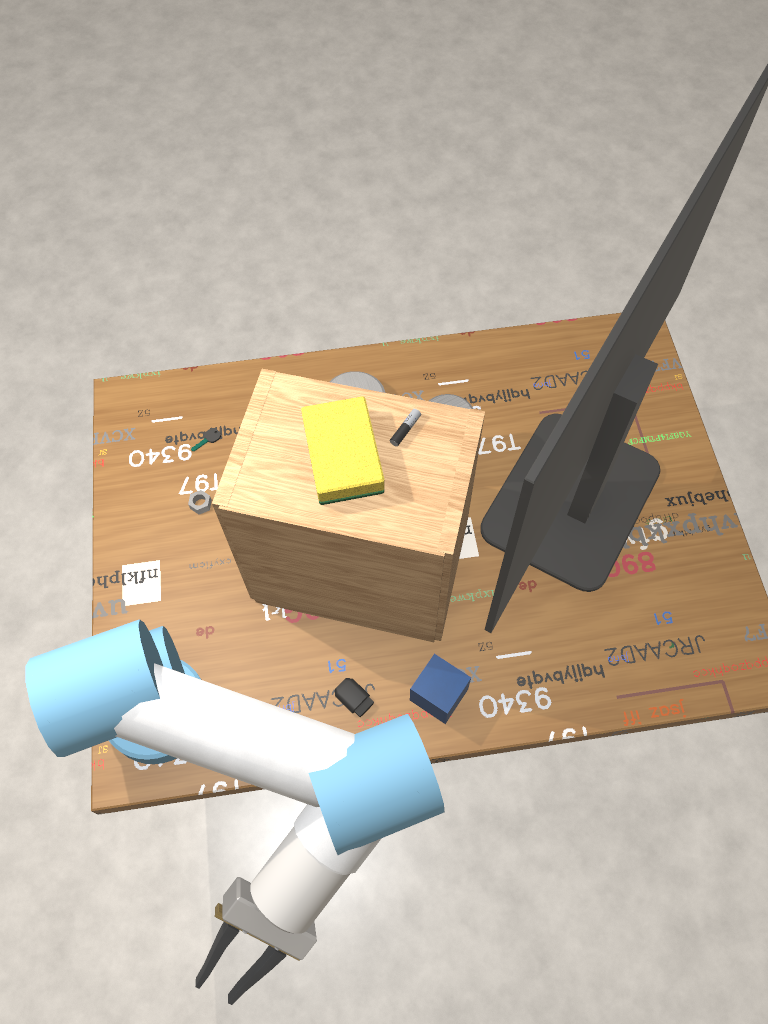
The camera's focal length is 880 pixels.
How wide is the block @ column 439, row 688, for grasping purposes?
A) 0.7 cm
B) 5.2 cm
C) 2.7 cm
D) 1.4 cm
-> B) 5.2 cm
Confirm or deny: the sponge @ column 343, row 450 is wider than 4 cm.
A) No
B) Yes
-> B) Yes
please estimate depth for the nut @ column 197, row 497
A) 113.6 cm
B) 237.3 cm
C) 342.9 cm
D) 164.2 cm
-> A) 113.6 cm
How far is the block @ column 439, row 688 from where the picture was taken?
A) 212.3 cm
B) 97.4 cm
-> B) 97.4 cm
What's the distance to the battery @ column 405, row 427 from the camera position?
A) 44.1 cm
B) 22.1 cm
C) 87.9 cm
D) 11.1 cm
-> C) 87.9 cm
